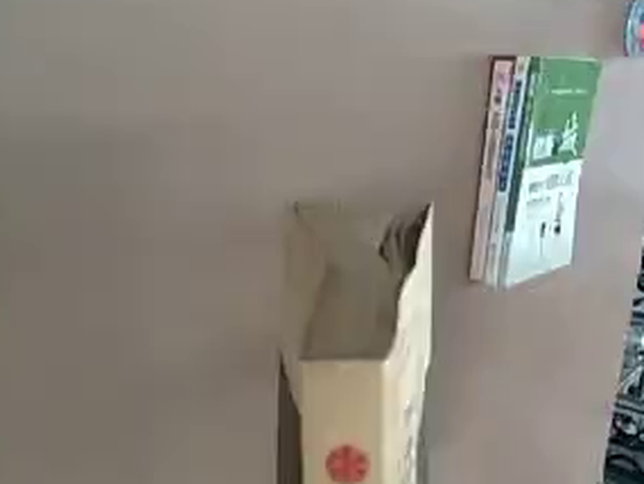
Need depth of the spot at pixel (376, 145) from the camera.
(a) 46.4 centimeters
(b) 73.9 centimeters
b
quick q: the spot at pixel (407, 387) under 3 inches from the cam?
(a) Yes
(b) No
b
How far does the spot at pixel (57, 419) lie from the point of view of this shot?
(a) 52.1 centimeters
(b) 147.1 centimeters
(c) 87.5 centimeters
a
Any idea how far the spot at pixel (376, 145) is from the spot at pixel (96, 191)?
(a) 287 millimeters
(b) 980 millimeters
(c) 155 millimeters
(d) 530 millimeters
a
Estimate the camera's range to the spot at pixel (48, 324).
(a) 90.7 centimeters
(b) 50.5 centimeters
b
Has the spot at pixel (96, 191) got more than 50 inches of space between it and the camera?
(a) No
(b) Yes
a
